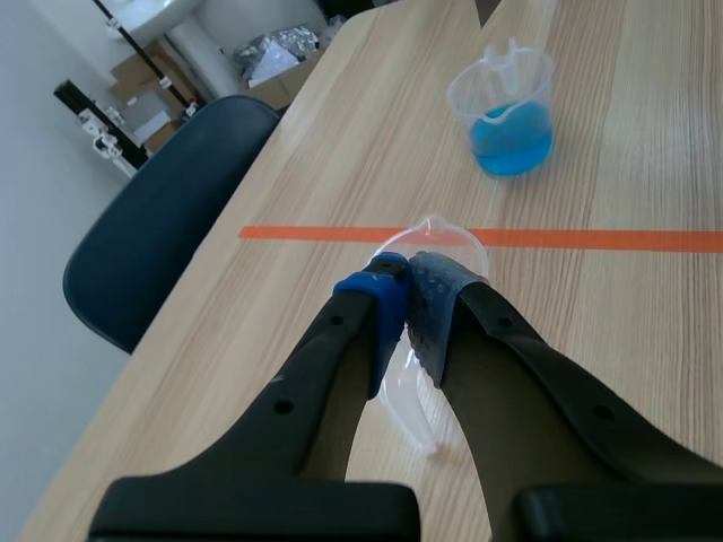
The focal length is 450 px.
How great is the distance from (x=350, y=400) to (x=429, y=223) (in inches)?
15.32

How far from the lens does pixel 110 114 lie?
1769mm

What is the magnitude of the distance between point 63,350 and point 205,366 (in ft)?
4.06

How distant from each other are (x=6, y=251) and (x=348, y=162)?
135.3 centimetres

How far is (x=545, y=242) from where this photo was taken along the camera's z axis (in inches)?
15.10

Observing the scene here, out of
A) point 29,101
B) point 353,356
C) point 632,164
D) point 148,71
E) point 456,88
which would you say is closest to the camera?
point 353,356

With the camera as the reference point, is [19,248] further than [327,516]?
Yes

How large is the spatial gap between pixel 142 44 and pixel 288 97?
2.179 feet

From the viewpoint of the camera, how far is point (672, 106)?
40.8cm

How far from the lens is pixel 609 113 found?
1.429 feet

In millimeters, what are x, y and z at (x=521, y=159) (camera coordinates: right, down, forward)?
(146, -112, 414)

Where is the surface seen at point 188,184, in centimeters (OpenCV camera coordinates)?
(-27.4, -14.6, 68.5)

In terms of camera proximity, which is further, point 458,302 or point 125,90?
point 125,90

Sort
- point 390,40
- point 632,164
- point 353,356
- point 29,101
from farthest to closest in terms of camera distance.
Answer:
point 29,101, point 390,40, point 632,164, point 353,356

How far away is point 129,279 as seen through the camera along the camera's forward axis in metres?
0.61

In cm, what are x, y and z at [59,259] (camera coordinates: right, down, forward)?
(-104.4, -6.8, 150.1)

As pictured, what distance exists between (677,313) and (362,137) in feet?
1.39

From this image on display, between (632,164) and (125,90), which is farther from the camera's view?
(125,90)

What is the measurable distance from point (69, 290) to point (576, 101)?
2.130 feet

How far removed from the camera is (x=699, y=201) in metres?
0.34

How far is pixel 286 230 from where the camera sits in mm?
548

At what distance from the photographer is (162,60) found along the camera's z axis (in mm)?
2149

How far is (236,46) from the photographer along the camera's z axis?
2330 millimetres
